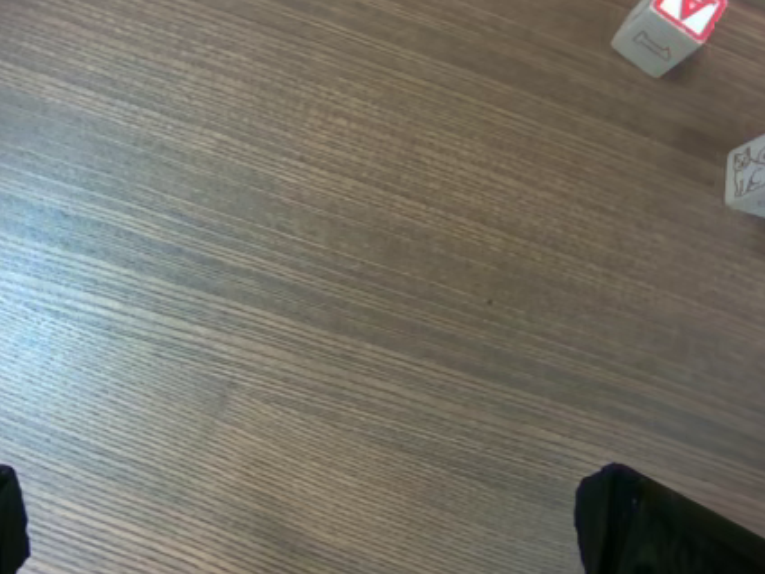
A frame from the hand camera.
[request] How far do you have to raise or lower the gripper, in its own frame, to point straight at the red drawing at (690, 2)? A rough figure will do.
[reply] 0.07 m up
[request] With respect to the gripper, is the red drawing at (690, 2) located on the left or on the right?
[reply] right
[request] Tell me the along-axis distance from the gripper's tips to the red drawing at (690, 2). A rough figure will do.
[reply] 0.22 m
